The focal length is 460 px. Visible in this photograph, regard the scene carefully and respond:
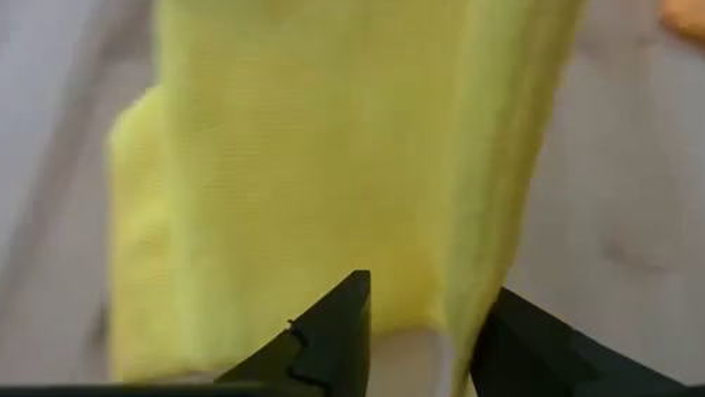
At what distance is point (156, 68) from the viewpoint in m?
0.242

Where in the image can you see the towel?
[459,375]

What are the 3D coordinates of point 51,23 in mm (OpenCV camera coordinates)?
(-158, -92, 249)

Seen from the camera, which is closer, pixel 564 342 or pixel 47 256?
pixel 564 342

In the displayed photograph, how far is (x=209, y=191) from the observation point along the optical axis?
18.4cm

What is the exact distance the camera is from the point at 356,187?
0.186 meters

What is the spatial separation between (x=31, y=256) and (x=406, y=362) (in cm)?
16.2

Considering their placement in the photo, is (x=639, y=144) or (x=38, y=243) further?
(x=639, y=144)

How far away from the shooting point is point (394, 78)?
0.609 feet

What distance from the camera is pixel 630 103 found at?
25.9 centimetres

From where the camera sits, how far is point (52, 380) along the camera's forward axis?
17.5 centimetres

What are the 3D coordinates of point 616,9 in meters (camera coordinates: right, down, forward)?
(0.174, -0.125, 0.294)

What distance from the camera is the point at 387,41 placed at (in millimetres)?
186

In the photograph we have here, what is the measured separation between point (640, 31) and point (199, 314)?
0.308 metres

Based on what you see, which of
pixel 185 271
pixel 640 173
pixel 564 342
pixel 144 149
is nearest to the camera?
pixel 564 342

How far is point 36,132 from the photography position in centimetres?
22.0

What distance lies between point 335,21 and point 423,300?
0.120 m

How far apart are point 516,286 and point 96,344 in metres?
0.178
